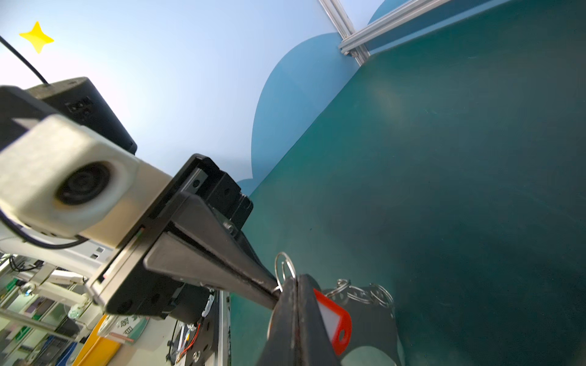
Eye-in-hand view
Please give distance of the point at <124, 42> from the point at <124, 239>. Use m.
0.641
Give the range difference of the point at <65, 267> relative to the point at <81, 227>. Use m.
0.230
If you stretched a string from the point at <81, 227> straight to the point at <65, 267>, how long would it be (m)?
0.370
